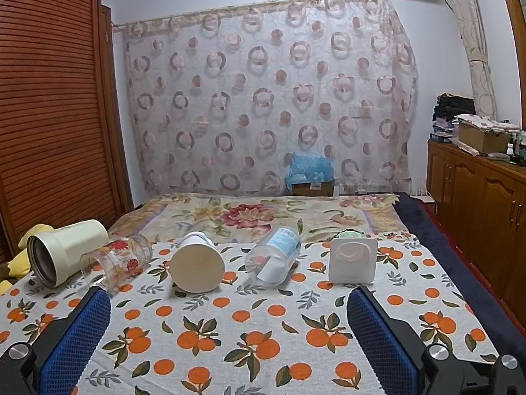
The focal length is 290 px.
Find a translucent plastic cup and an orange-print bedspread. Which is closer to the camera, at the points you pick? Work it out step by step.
Translucent plastic cup: pixel (272, 256), depth ≈ 35.8 cm
Orange-print bedspread: pixel (230, 386), depth ≈ 22.6 cm
Compare the depths: 22.6 < 35.8
Closer: orange-print bedspread
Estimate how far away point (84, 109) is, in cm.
120.5
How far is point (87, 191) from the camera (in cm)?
125.6
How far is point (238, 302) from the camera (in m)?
0.348
